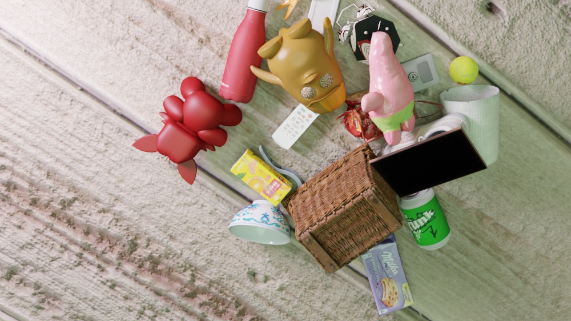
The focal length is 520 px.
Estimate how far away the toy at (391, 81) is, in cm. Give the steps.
Endpoints: (382, 31), (390, 145)
Physical span ≈ 24.2 cm
Span in the image = √((390 - 382)² + (145 - 31)²) = 114 px
Depth = focal length × physical span / span in the image = 520 × 24.2 / 114 = 110.4 cm
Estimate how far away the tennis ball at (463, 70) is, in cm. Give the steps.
Endpoints: (448, 70), (478, 70)
Physical span ≈ 6.8 cm
Span in the image = 478 - 448 = 30 px
Depth = focal length × physical span / span in the image = 520 × 6.8 / 30 = 117.9 cm
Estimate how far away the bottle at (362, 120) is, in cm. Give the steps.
Endpoints: (348, 95), (366, 142)
Physical span ≈ 11.5 cm
Span in the image = √((366 - 348)² + (142 - 95)²) = 50 px
Depth = focal length × physical span / span in the image = 520 × 11.5 / 50 = 119.6 cm
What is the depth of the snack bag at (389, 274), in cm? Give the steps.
Endpoints: (377, 245), (397, 310)
Physical span ≈ 16.9 cm
Span in the image = √((397 - 377)² + (310 - 245)²) = 68 px
Depth = focal length × physical span / span in the image = 520 × 16.9 / 68 = 129.2 cm
